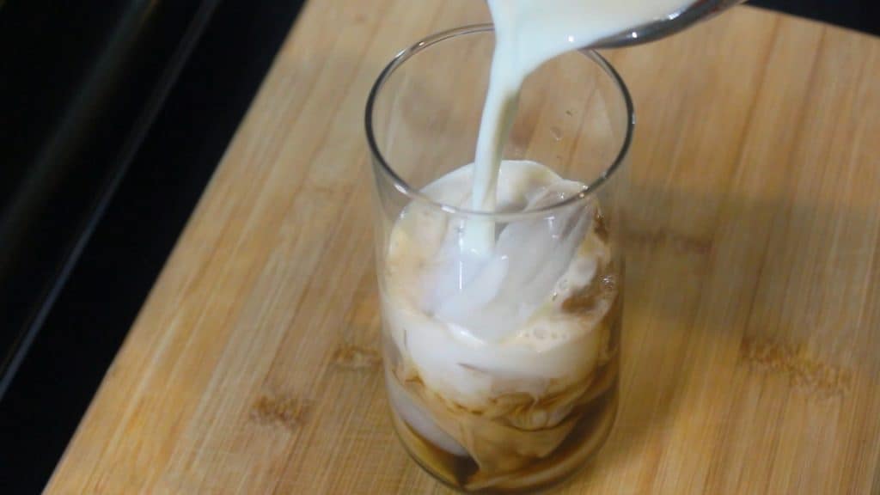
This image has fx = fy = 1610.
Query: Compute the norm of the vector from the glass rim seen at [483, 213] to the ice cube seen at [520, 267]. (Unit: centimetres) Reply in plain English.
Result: Straight-line distance, the glass rim seen at [483, 213] to the ice cube seen at [520, 267]: 3 centimetres.
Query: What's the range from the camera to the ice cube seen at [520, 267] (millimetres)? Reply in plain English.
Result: From the lens, the ice cube seen at [520, 267] is about 435 millimetres away.
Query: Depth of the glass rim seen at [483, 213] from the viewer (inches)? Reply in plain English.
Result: Along the camera's viewing axis, the glass rim seen at [483, 213] is 16 inches out.
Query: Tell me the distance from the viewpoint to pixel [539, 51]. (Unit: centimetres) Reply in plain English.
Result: Looking through the camera, pixel [539, 51] is about 42 centimetres away.
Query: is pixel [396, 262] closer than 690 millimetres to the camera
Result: yep
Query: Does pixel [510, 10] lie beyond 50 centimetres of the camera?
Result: nope
